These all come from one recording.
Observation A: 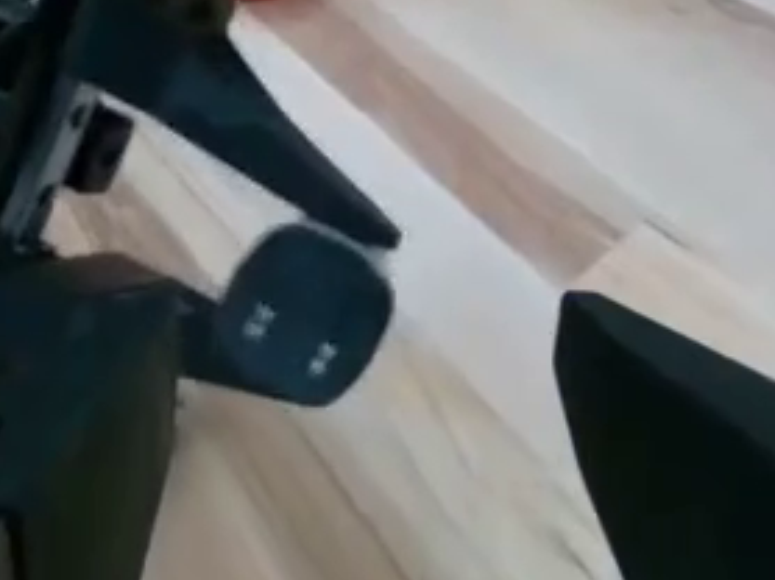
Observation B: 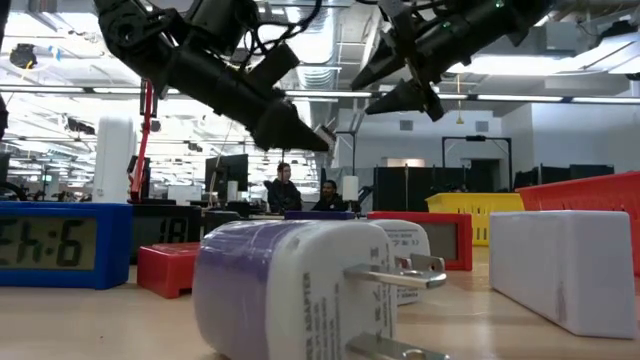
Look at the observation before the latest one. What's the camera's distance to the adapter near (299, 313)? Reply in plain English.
Around 17.0 cm.

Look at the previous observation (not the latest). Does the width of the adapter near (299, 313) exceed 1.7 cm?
Yes.

